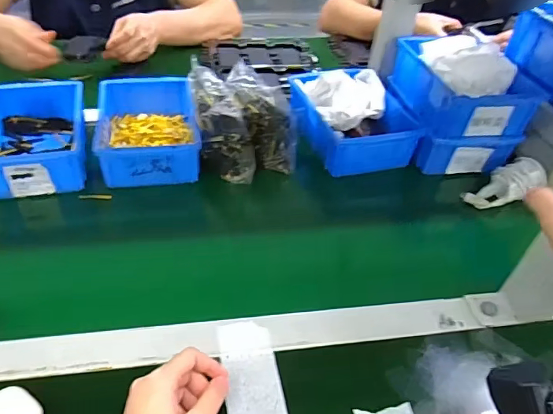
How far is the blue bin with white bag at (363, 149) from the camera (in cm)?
70.8
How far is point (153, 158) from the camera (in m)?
0.644
